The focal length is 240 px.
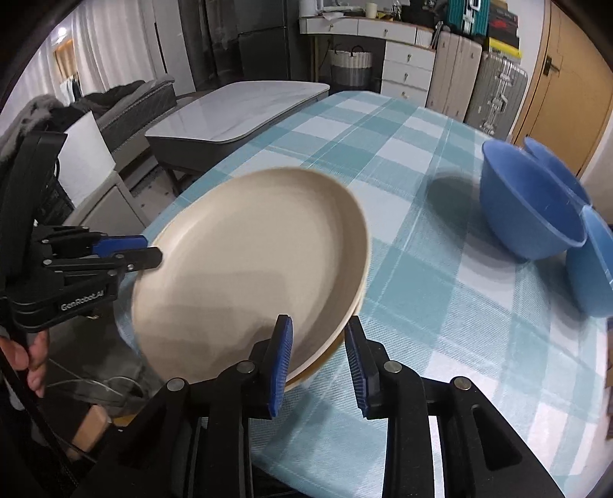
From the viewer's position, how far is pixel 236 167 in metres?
0.292

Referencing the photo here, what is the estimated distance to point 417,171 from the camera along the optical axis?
286 millimetres

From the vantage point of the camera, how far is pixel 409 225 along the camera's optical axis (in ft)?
0.763

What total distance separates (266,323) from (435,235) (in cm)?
18.9

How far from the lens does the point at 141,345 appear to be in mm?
136

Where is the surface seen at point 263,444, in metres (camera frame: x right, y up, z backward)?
(-0.039, -0.129, -0.130)

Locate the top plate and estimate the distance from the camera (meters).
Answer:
(252, 264), 0.182 meters

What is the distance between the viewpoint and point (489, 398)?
136mm

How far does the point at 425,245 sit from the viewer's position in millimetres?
219

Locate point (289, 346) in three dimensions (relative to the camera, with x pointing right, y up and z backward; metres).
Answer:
(-0.013, -0.039, -0.109)

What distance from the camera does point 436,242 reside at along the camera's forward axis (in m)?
0.221

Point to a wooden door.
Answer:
(566, 77)

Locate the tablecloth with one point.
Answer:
(440,299)

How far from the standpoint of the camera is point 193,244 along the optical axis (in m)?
0.204

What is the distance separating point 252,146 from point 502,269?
0.379 m

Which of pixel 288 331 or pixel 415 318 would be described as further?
pixel 415 318

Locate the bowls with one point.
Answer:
(532,207)

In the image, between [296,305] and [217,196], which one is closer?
[296,305]

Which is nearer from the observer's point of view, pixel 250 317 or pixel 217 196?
pixel 250 317

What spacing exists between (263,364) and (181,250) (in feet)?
0.558

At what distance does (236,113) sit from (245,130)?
0.540 feet
